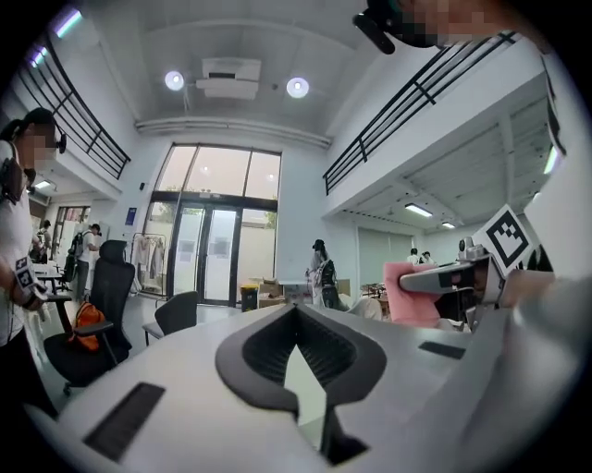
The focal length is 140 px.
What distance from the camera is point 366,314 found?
3.573ft

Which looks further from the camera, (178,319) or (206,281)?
(206,281)

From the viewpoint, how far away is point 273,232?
3.566m

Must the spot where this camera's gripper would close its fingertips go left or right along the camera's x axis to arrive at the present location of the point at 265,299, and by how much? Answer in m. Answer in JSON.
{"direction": "left", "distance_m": 0.525}

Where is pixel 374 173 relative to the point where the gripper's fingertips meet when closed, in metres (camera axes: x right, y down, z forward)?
(1.315, -1.102, 1.905)

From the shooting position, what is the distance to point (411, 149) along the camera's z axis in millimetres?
1331

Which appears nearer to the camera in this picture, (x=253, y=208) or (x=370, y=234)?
(x=253, y=208)

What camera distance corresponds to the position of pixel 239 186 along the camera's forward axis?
3.494 meters

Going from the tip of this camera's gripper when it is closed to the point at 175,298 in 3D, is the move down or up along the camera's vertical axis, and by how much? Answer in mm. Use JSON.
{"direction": "down", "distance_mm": 417}

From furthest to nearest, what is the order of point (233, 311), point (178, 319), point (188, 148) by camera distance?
point (188, 148) > point (233, 311) > point (178, 319)

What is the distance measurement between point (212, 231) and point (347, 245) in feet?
11.736

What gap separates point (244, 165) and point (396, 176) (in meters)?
3.713

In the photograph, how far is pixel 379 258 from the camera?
4.231 m

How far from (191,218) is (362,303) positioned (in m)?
3.801

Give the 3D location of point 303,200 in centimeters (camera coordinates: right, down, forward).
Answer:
(25.9, -97.6, 365.9)

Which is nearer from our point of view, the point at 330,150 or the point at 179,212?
the point at 179,212

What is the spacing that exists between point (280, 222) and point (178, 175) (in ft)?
10.276

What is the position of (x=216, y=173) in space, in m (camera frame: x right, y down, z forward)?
(-2.126, -1.746, 3.377)

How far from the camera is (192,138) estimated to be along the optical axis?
3032mm

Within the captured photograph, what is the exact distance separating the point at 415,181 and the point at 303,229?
2.688m

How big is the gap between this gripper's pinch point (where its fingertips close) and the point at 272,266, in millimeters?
3416

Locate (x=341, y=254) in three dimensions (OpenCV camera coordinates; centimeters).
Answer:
(130.6, 50.0, 370.4)

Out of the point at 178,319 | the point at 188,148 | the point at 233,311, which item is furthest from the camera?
the point at 188,148

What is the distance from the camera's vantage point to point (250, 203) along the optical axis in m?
3.481

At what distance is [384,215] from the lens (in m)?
4.039

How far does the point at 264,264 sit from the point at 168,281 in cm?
235.8

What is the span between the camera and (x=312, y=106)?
328.6 centimetres
